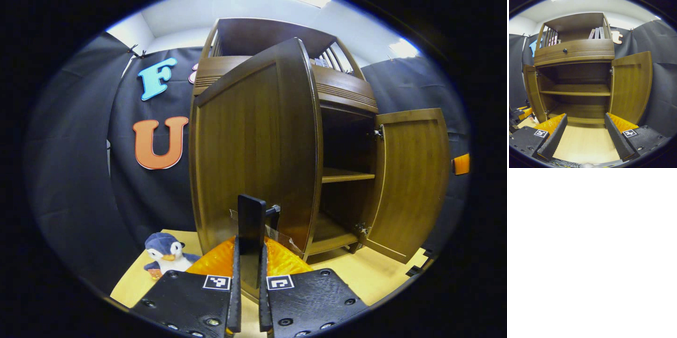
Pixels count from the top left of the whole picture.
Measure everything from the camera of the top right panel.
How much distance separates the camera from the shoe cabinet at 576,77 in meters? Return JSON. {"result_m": 0.808}
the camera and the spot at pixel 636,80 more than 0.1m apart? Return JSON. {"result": true}
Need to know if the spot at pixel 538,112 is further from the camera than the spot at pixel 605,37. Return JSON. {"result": false}
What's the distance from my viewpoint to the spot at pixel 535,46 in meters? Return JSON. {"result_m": 0.719}
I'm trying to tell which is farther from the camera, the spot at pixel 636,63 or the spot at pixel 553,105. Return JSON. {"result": "spot at pixel 553,105"}
